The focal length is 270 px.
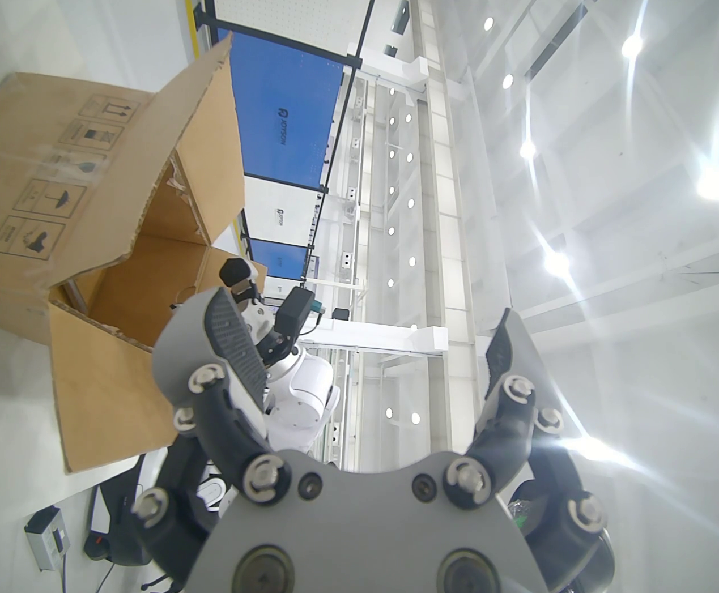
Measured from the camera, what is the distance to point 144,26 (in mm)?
1250

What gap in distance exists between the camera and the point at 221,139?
40.2 cm

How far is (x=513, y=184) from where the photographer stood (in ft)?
15.196

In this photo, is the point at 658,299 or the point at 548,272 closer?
the point at 658,299

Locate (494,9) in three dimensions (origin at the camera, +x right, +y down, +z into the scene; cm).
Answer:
(263.7, -567.5, 477.9)

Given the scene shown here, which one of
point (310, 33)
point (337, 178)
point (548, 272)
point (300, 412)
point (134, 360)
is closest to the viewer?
point (134, 360)

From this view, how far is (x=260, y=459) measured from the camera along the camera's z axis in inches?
2.47

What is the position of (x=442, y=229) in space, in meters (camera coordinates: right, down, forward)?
(1.702, -1.379, 5.480)

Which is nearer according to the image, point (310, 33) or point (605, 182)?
point (310, 33)

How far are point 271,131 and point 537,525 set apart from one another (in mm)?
3086

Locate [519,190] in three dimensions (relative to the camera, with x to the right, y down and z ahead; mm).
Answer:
(2751, -1832, 4527)

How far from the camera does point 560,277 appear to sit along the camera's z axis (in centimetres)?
384.9

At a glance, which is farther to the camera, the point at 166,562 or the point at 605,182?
the point at 605,182

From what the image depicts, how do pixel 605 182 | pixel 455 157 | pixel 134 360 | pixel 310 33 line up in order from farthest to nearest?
1. pixel 455 157
2. pixel 605 182
3. pixel 310 33
4. pixel 134 360

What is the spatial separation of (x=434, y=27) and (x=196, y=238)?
9.197 metres

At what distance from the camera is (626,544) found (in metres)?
2.589

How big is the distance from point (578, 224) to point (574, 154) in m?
1.082

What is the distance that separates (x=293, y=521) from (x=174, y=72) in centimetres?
247.7

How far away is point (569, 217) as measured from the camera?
12.346 feet

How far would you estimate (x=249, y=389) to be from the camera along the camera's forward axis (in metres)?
0.097

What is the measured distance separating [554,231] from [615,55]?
8.022ft

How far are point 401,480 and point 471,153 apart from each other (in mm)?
6630

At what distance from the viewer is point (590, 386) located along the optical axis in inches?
130.71
